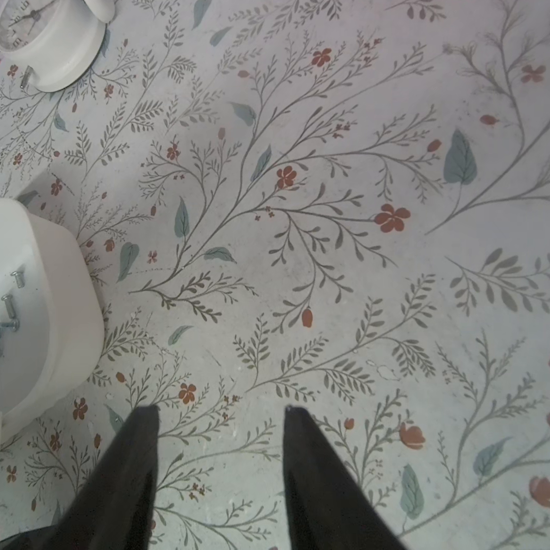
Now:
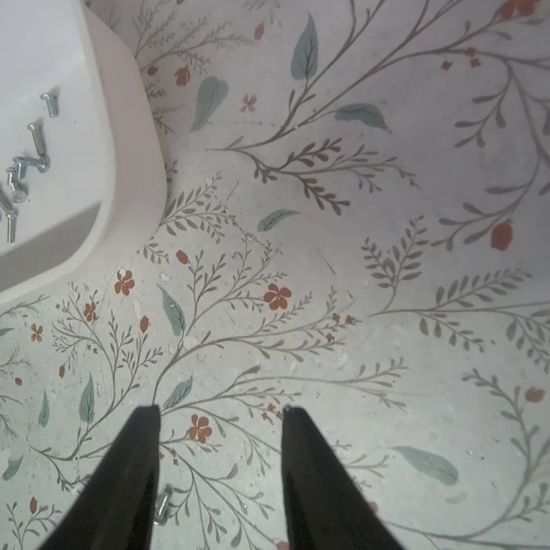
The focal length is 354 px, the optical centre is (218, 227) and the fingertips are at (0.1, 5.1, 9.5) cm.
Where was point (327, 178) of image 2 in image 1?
[205, 298]
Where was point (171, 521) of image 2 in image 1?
out of view
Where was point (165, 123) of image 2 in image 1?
[100, 279]
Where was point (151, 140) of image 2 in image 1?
[89, 293]
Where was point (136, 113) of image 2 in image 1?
[75, 278]
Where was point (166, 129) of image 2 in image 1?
[101, 283]
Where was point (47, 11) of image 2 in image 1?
[12, 222]
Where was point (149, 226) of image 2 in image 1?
[93, 357]
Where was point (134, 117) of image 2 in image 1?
[72, 282]
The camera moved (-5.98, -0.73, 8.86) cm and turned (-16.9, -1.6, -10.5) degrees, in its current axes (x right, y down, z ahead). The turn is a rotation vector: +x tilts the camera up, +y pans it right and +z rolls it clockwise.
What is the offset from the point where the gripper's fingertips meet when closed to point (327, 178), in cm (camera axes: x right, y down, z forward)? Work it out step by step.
Match in image 1: (205, 298)
Lens distortion: small
Corrected for the turn = (205, 298) rotated by (16.9, 1.6, 10.5) degrees = (212, 191)
Disparity in x = 212 - 327 = -115 px
Pixels from centre = 212 - 218 = -6 px
Depth = (focal length × move right - pixels from centre × move ahead) / disparity = (354 × (-5.98) - (-6) × 8.86) / (-115) = (-2116.92 - (-53.16)) / (-115) = -2063.76 / (-115) = 17.9 cm
Right of the camera ≈ 5.6 cm
Down from the camera ≈ -2.3 cm
Offset = (right, down, depth) - fingertips = (5.6, -2.3, 17.9) - (0.1, 5.1, 9.5) = (5.5, -7.4, 8.4) cm
Between the fingers? no
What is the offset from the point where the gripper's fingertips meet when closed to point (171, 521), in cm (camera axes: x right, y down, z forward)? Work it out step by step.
Match in image 1: out of view, so can't triangulate
Depth by eye ≈ 21.5 cm
Right of the camera ≈ -2.9 cm
Down from the camera ≈ 16.7 cm
Offset = (right, down, depth) - fingertips = (-2.9, 16.7, 21.5) - (0.1, 5.1, 9.5) = (-3.0, 11.6, 12.0) cm
Between the fingers? no
